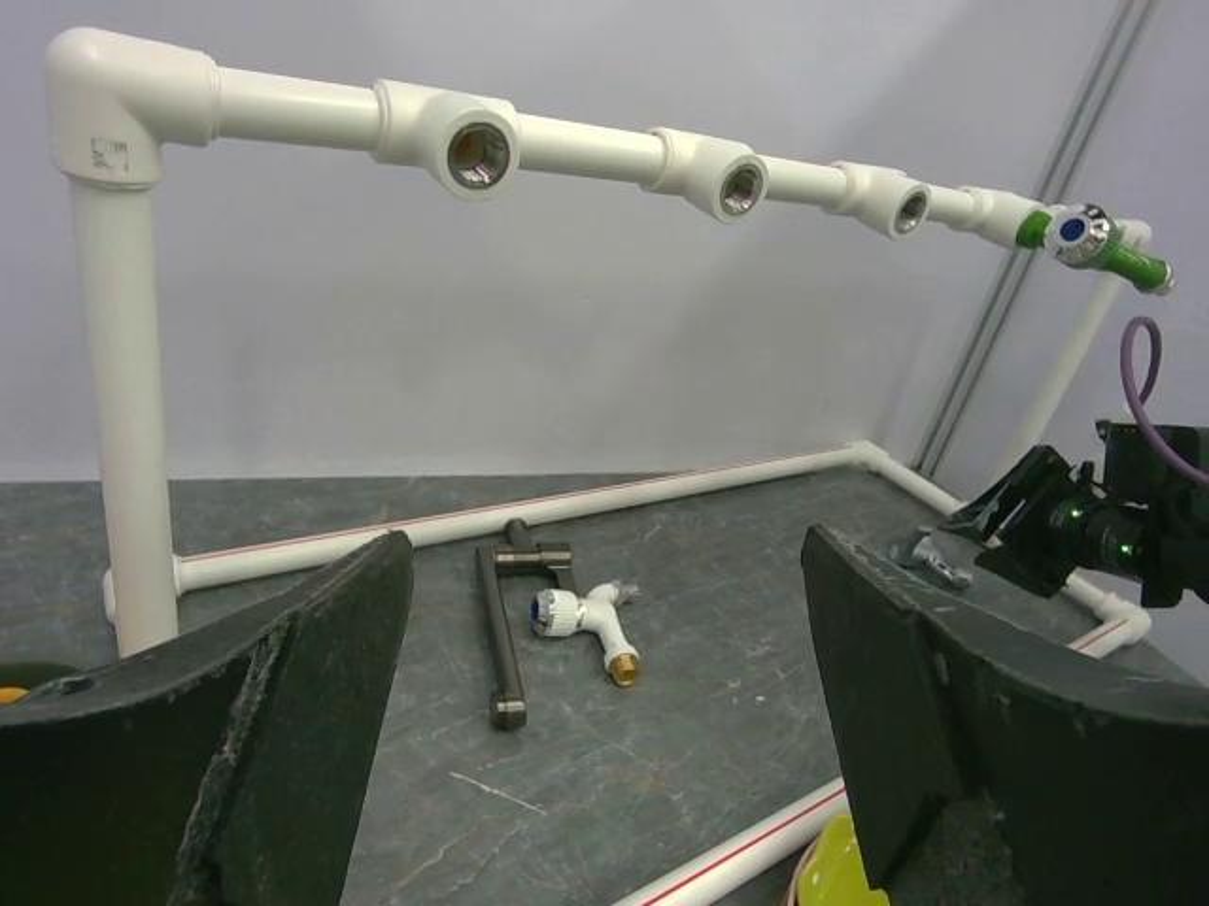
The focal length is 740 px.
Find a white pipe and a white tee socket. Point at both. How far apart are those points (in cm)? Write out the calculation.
White pipe: at (116, 255), depth: about 27.6 cm
White tee socket: at (459, 136), depth: about 29.9 cm
Gap across the image: about 13.6 cm
Depth gap = 29.9 - 27.6 = 2.3 cm
Total distance = sqrt(gap across the image^2 + depth gap^2) = sqrt(13.6^2 + 2.3^2) = 13.8 cm
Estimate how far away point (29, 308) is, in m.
0.602
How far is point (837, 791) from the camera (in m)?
0.500
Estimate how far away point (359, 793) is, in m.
0.120
